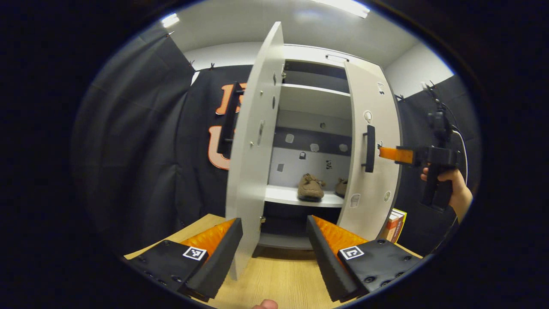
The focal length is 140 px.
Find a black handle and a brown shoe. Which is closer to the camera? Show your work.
Black handle: at (370, 144), depth ≈ 32.8 cm
Brown shoe: at (309, 189), depth ≈ 43.6 cm
Depths: 32.8 < 43.6
Closer to the camera: black handle
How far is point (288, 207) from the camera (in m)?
0.67
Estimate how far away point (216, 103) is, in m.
0.87
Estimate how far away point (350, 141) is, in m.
0.69
